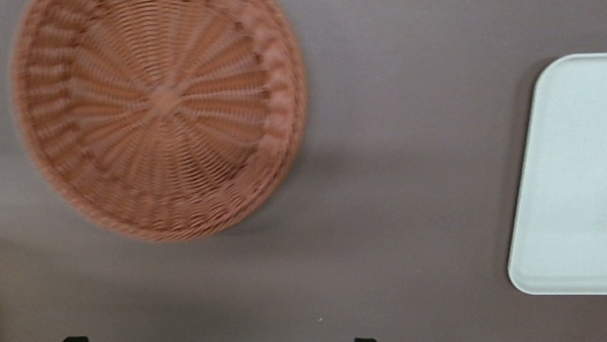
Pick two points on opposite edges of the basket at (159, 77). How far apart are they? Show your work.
Physical span ≈ 28.9 cm
Edge pixels: (13, 88), (305, 88)
Span in the image = 305 - 13 = 292 px
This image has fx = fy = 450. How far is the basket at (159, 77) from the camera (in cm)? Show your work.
Depth = focal length · physical span / span in the image = 450 · 28.9 / 292 = 44.5 cm
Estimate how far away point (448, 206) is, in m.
0.50
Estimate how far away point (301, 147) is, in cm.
49.5
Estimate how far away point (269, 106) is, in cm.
46.4
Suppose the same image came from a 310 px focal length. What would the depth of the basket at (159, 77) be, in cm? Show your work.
Depth = focal length · physical span / span in the image = 310 · 28.9 / 292 = 30.7 cm
